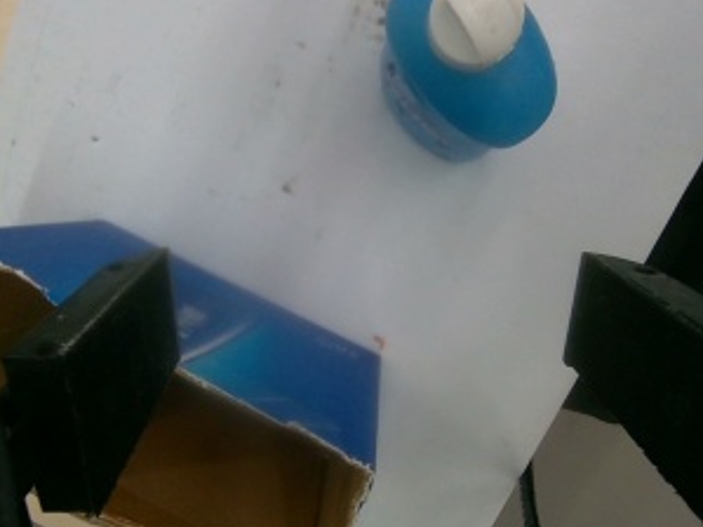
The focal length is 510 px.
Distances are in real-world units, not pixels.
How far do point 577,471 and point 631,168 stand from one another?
0.943 metres

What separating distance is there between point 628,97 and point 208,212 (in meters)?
0.310

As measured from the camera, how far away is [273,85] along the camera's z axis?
369 mm

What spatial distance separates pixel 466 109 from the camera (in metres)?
0.210

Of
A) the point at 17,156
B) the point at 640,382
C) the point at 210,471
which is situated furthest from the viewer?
the point at 17,156

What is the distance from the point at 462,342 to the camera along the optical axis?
39.3cm

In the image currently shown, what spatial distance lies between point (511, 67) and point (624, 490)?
1.185m

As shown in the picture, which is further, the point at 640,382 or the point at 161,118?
the point at 161,118

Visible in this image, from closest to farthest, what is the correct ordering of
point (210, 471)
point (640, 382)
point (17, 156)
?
point (640, 382)
point (210, 471)
point (17, 156)

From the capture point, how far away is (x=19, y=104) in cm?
38.2

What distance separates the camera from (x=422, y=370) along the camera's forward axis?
1.308 feet

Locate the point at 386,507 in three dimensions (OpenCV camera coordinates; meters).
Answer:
(0.029, 0.200, 0.421)

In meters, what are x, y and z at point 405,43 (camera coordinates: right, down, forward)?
(0.021, -0.087, 0.203)

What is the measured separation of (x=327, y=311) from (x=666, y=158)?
0.860 ft

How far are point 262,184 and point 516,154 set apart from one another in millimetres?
185

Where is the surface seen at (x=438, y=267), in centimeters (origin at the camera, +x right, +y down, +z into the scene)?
(6.4, 0.3, 38.4)

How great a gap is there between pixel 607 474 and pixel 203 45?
45.38 inches

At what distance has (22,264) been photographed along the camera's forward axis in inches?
9.78

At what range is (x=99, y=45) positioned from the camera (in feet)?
1.219

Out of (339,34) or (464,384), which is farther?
(464,384)

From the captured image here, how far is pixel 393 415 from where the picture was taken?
0.407 meters

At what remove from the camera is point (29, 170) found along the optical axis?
38.9cm

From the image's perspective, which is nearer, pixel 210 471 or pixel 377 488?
pixel 210 471
